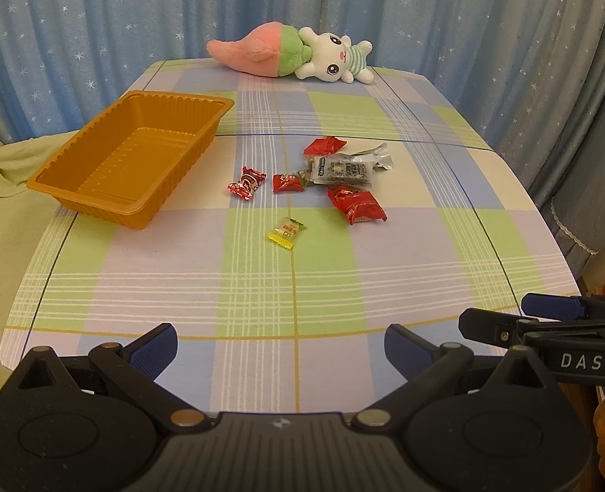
The camera is separated from the silver packet located at [346, 169] by 420 mm.
Along the camera's viewing axis, the red snack located at [325, 145] is 468 mm out.
The direct distance between the red snack located at [325, 145] and the green wrapper located at [302, 174] works out to 74 mm.
In camera coordinates, the spot at pixel [301, 367] has a depth of 282 mm.
The distance from the spot at pixel [463, 135] to the silver packet located at [346, 169] is 372 mm.
Of the green wrapper located at [302, 174] and the spot at pixel [261, 303], the more distant from the viewpoint is the green wrapper located at [302, 174].
